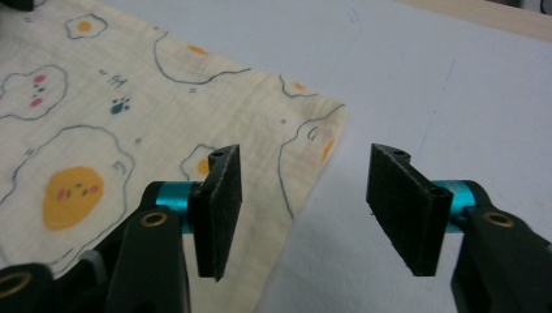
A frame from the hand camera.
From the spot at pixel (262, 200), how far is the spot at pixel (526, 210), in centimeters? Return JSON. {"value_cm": 13}
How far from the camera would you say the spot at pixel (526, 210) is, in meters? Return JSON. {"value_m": 0.14}
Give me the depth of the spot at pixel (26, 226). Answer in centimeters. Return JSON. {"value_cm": 15}
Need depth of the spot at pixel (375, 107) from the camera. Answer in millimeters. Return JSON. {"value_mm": 176}
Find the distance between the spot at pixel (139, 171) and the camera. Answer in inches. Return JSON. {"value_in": 6}
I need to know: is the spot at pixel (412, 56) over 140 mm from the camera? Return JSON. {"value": true}
